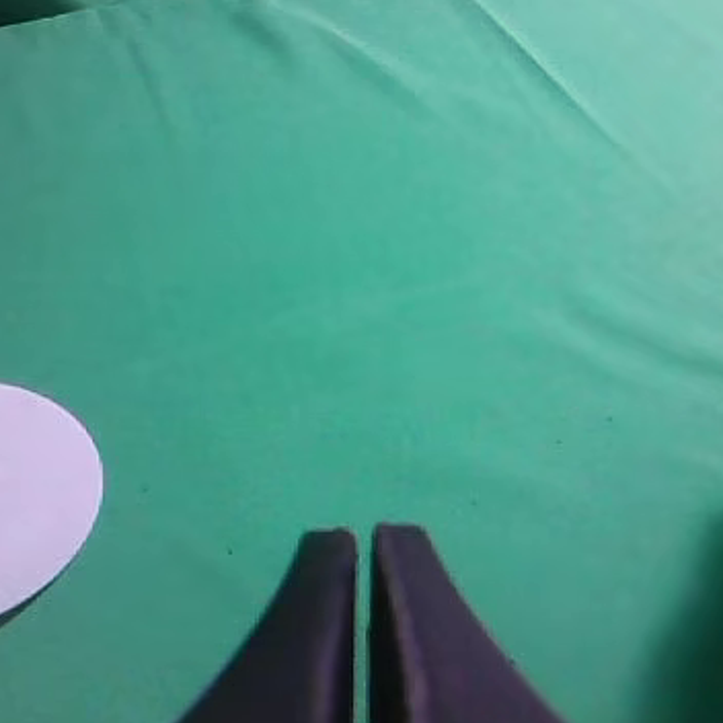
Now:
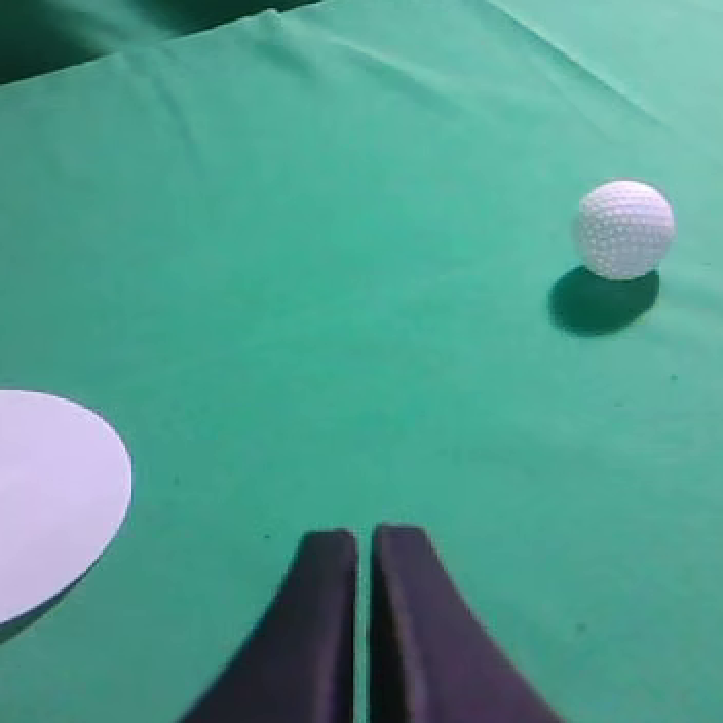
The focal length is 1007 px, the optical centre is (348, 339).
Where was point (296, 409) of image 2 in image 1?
[261, 422]
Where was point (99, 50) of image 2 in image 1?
[73, 4]
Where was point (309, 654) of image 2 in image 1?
on the gripper
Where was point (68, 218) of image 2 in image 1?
[41, 194]
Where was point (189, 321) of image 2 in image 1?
[160, 319]
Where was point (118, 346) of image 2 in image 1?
[90, 340]
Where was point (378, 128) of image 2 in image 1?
[351, 123]
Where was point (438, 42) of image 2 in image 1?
[413, 32]
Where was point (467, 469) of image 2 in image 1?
[417, 496]
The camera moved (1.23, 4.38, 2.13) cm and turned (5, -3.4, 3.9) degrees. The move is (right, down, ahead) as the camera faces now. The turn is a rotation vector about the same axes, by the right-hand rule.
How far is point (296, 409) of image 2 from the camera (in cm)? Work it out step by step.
In image 1: (261, 422)
Lens distortion: small
Without the rotation = (261, 422) rotated by (-5, 3.4, -3.9) degrees = (329, 515)
Disparity in y = 515 - 409 = 106 px
Pixels from centre = 515 - 339 = 176 px
Depth = (focal length * move down - pixels from centre * move ahead) / disparity = (1007 * 4.38 - 176 * 2.13) / 106 = (4410.66 - 374.88) / 106 = 4035.78 / 106 = 38.1 cm
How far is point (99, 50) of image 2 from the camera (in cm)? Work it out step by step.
In image 1: (73, 4)
Lens distortion: small
Without the rotation = (73, 4) rotated by (-5, 3.4, -3.9) degrees = (124, 120)
Disparity in y = 120 - 50 = 70 px
Pixels from centre = 120 - 339 = -219 px
Depth = (focal length * move down - pixels from centre * move ahead) / disparity = (1007 * 4.38 - (-219) * 2.13) / 70 = (4410.66 - (-466.47)) / 70 = 4877.13 / 70 = 69.7 cm
